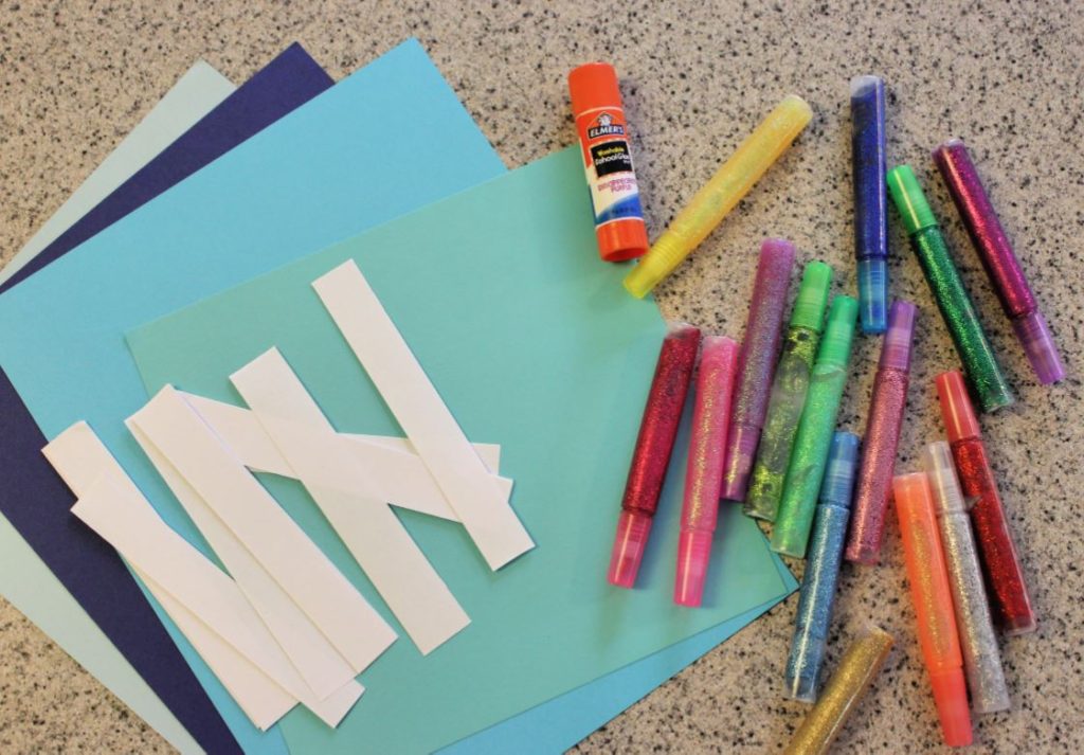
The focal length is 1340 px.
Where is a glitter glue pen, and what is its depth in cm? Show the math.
Position in the image: (965, 583)
Opposite edges: (936, 443), (994, 712)
Size in the image = √((994 − 936)² + (712 − 443)²) = 275 px
Physical size ≈ 11.4 cm
Depth = focal length × physical size ÷ size in the image = 1340 × 11.4 ÷ 275 = 55.5 cm
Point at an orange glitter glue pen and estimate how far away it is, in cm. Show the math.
Position in the image: (934, 605)
Opposite edges: (907, 474), (959, 745)
Size in the image = √((959 − 907)² + (745 − 474)²) = 276 px
Physical size ≈ 11.4 cm
Depth = focal length × physical size ÷ size in the image = 1340 × 11.4 ÷ 276 = 55.3 cm
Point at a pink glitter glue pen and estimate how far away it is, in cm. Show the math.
Position in the image: (705, 465)
Opposite edges: (687, 605), (720, 336)
Size in the image = √((720 − 687)² + (605 − 336)²) = 271 px
Physical size ≈ 11.3 cm
Depth = focal length × physical size ÷ size in the image = 1340 × 11.3 ÷ 271 = 55.9 cm
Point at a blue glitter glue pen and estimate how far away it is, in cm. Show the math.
Position in the image: (821, 569)
Opposite edges: (798, 699), (846, 432)
Size in the image = √((846 − 798)² + (699 − 432)²) = 271 px
Physical size ≈ 11.2 cm
Depth = focal length × physical size ÷ size in the image = 1340 × 11.2 ÷ 271 = 55.4 cm
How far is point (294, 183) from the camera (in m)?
0.593
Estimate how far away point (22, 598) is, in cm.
58.0
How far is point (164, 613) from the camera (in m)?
0.575
